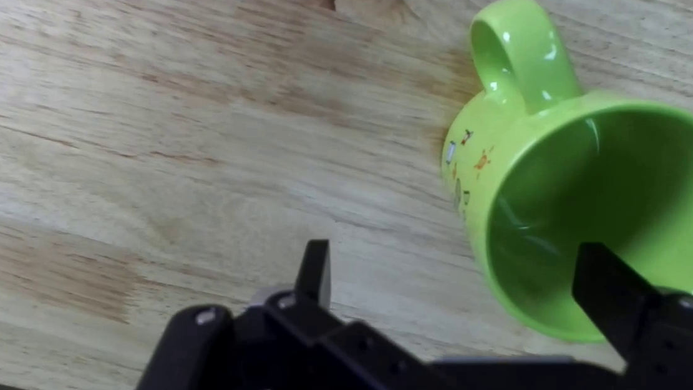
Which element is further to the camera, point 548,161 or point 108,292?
point 108,292

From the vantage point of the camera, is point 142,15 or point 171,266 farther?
point 171,266

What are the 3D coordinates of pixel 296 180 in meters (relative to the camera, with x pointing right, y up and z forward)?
(-0.026, 0.008, 0.246)

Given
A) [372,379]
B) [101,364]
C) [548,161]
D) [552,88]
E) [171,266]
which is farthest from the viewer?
[101,364]

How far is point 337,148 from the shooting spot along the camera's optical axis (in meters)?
0.239

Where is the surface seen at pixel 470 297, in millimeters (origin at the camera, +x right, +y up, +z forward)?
(73, -60, 265)

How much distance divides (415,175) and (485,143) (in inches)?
3.01

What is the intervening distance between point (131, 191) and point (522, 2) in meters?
0.210

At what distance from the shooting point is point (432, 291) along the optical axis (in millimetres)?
265

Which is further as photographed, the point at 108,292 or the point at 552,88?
the point at 108,292

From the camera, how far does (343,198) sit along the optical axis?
0.248m

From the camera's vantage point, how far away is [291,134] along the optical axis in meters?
0.237

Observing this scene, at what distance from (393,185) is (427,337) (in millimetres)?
101

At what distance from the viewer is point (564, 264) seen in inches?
7.96

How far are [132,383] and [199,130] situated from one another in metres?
0.176

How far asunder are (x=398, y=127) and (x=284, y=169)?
0.064m

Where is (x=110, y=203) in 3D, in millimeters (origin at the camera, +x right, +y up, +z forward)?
(-128, -5, 255)

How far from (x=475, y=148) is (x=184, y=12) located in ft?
0.490

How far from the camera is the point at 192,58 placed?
22.7cm

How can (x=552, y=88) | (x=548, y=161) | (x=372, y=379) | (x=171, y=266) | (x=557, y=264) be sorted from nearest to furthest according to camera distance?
(x=372, y=379), (x=552, y=88), (x=557, y=264), (x=548, y=161), (x=171, y=266)

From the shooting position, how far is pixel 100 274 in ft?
0.890

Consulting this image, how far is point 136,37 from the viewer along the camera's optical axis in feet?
0.738

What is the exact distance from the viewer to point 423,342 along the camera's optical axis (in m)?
0.278
